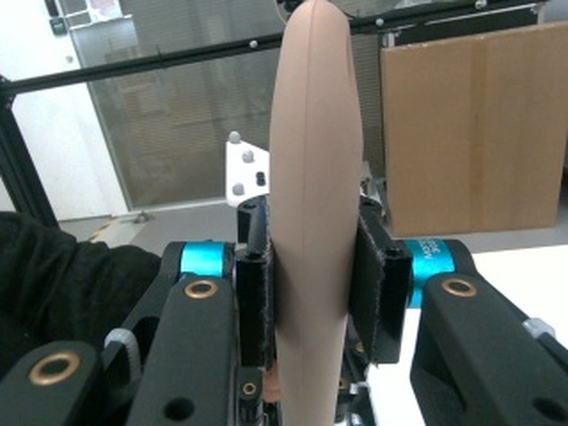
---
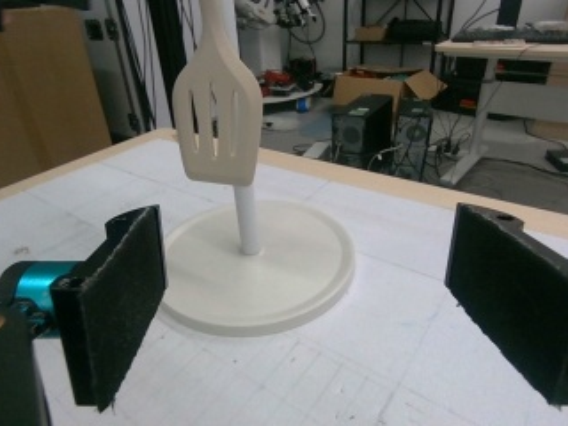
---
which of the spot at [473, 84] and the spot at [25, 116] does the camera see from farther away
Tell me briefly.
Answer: the spot at [473, 84]
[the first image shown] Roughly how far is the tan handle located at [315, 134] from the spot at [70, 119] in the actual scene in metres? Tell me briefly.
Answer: Approximately 2.94 metres.
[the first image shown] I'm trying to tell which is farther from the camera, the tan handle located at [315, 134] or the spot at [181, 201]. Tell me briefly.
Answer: Farther: the spot at [181, 201]
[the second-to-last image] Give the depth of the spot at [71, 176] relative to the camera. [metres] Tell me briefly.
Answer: Roughly 2.72 metres.
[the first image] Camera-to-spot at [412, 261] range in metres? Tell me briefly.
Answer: Maybe 0.08 metres.
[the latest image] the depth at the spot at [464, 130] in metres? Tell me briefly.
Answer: Somewhere near 2.43 metres.
